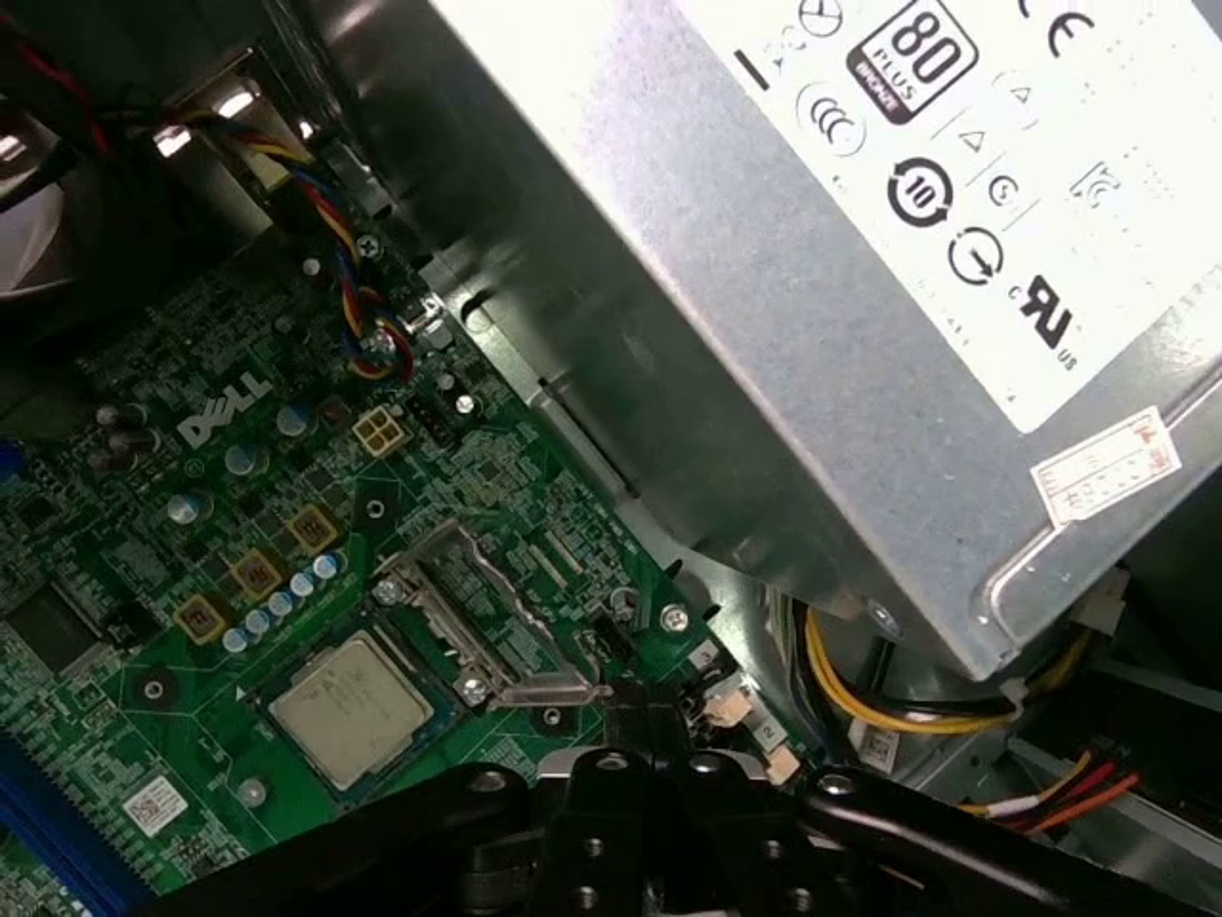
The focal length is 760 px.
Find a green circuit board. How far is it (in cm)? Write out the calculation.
Pixel: (167, 734)
Opposite edges: (61, 789), (522, 405)
Size in the image = sqrt((522 - 61)^2 + (789 - 405)^2) = 600 px
True size: about 15.9 cm
Depth = focal length * true size / size in the image = 760 * 15.9 / 600 = 20.1 cm
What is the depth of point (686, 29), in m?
0.07
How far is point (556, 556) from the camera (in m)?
0.21
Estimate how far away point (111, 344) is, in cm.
19.9
